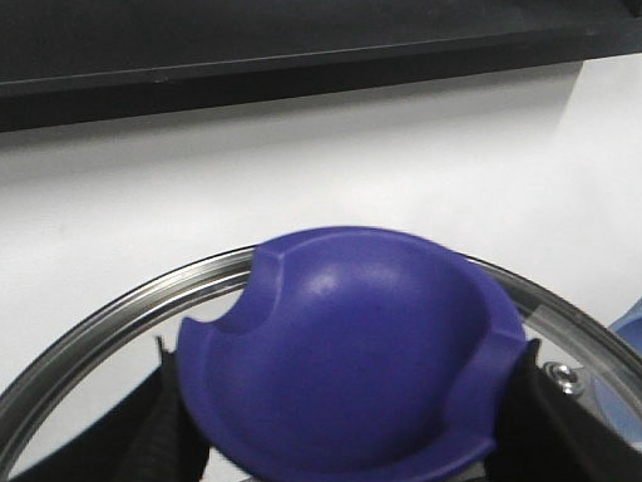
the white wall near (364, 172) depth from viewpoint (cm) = 42
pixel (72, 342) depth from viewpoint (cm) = 17
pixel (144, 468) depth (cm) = 9
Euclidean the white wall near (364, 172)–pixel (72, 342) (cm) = 28
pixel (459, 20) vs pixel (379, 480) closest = pixel (379, 480)
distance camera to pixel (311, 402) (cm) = 11
